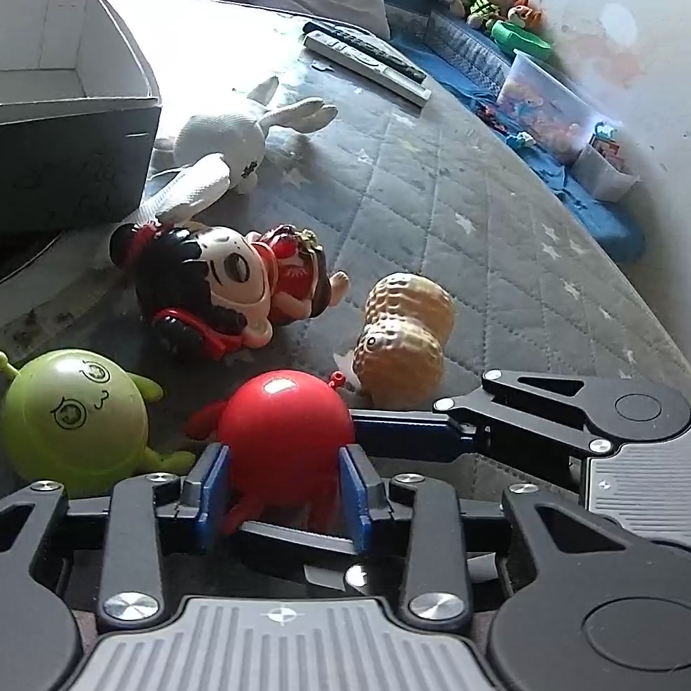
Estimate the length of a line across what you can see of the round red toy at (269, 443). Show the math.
Actual span ≈ 4.5 cm
Edge pixels: (267, 372), (272, 506)
Span in pixels = √((272 − 267)² + (506 − 372)²) = 134 px
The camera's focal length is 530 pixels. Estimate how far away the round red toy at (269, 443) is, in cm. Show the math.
Depth = focal length × actual span / span in pixels = 530 × 4.5 / 134 = 17.8 cm
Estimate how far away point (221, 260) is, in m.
0.200
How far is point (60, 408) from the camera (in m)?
0.141
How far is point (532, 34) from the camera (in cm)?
181.0
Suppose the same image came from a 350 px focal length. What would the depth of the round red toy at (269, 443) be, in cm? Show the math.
Depth = focal length × actual span / span in pixels = 350 × 4.5 / 134 = 11.8 cm
